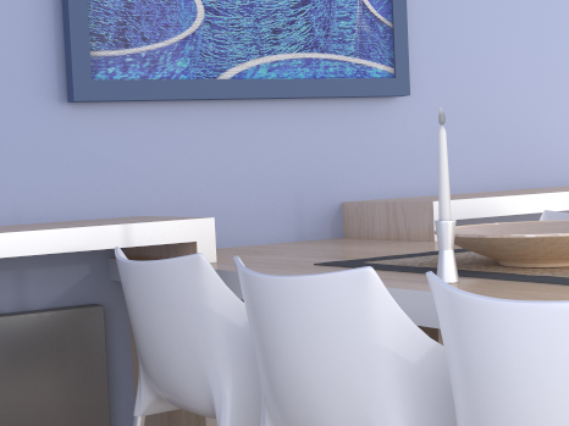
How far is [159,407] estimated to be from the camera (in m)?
2.68

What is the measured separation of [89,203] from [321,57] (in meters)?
0.94

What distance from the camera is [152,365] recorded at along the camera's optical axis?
2.50 meters

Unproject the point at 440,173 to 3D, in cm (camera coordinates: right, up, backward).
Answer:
(30, 8, -219)

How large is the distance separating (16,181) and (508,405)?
197cm

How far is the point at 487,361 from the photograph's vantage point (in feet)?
5.01

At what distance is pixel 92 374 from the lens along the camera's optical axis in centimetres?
316

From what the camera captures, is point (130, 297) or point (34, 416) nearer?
point (130, 297)

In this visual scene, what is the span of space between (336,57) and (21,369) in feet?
4.81

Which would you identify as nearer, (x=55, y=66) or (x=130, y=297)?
(x=130, y=297)

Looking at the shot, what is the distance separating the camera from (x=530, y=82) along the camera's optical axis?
4.23 meters

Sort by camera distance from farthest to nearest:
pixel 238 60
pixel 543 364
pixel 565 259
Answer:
pixel 238 60, pixel 565 259, pixel 543 364

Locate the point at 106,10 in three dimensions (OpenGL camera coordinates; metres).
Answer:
(-0.53, 0.60, -3.19)

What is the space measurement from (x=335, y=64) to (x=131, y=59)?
749mm

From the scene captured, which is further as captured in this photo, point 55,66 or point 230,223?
point 230,223

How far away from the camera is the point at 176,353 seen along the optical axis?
239 centimetres

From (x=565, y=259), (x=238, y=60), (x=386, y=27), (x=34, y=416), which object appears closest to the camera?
(x=565, y=259)

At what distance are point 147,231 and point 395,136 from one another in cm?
132

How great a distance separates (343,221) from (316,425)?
1832mm

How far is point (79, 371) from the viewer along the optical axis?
10.3 feet

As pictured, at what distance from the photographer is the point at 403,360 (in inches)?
72.4

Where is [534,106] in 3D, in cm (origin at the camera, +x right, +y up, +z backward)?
(93, 40, -424)

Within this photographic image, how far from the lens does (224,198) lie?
3496 mm
